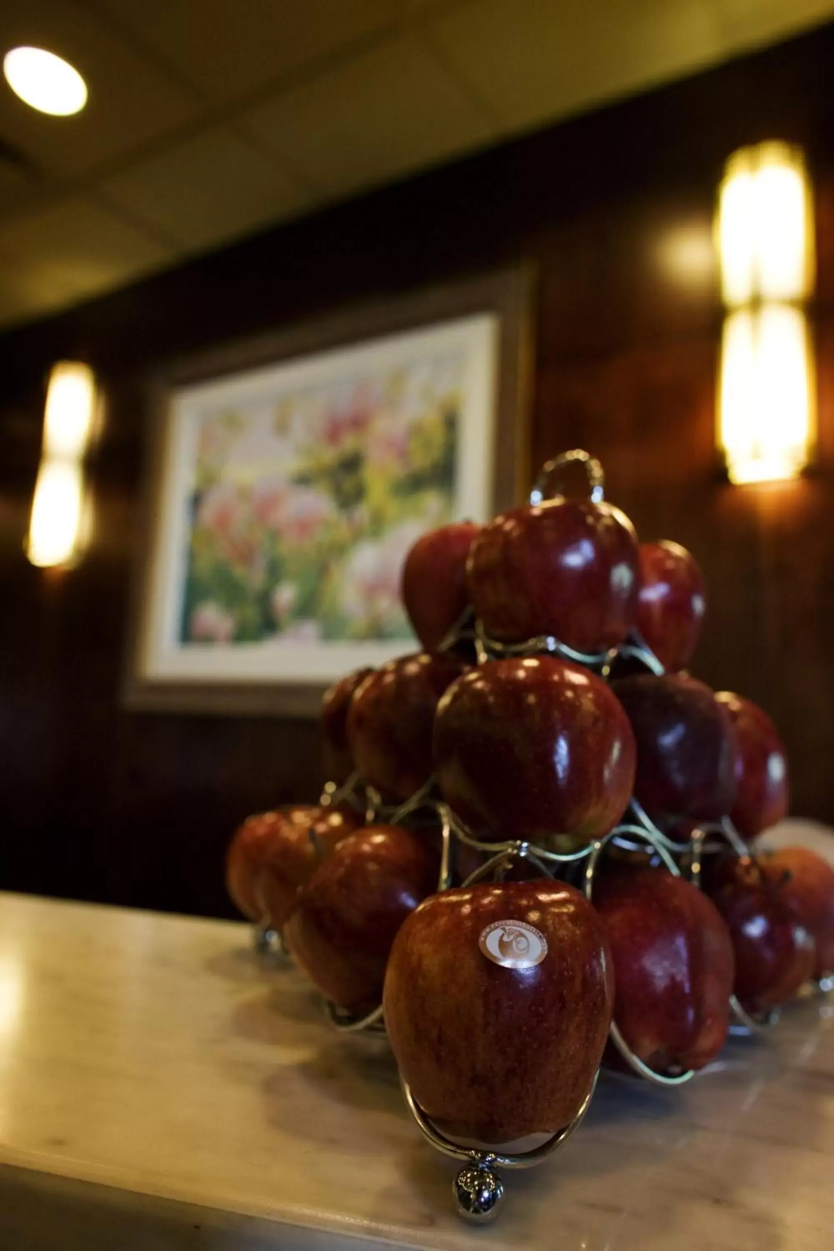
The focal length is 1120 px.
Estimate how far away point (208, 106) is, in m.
1.65
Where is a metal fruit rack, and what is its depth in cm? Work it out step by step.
Location: (543, 862)
Edges: (486, 1219), (574, 455)
Apparent size = √((574 − 486)² + (1219 − 455)²) = 769 px
True size ≈ 33.7 cm
Distance = focal length × true size ÷ apparent size = 1120 × 33.7 ÷ 769 = 49.1 cm
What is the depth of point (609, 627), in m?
0.50
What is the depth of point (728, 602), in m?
1.40
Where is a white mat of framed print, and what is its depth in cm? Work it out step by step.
Location: (310, 507)
Edges: (153, 683), (486, 312)
Apparent size = √((486 − 153)² + (683 − 312)²) = 499 px
True size ≈ 83.7 cm
Distance = focal length × true size ÷ apparent size = 1120 × 83.7 ÷ 499 = 187.9 cm
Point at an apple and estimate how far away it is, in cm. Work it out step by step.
Location: (500, 1006)
Edges: (485, 1141), (515, 883)
Apparent size = √((515 − 485)² + (1141 − 883)²) = 260 px
True size ≈ 8.7 cm
Distance = focal length × true size ÷ apparent size = 1120 × 8.7 ÷ 260 = 37.5 cm
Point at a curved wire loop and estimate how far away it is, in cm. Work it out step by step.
Location: (485, 1152)
Edges: (418, 1127), (565, 1140)
Apparent size = √((565 − 418)² + (1140 − 1127)²) = 148 px
True size ≈ 4.9 cm
Distance = focal length × true size ÷ apparent size = 1120 × 4.9 ÷ 148 = 37.1 cm
